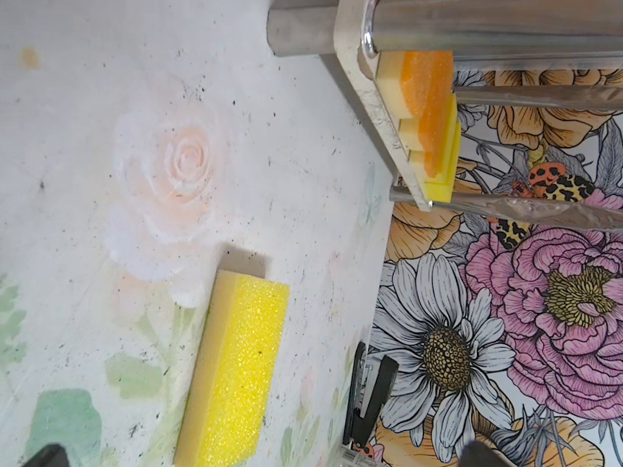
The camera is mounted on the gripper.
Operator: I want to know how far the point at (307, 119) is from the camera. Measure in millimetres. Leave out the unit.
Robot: 333
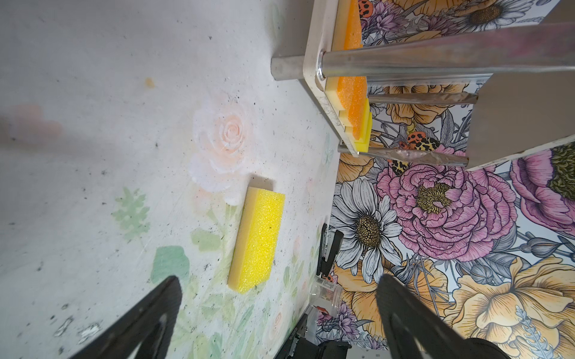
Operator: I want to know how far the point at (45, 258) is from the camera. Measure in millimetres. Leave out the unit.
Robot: 102
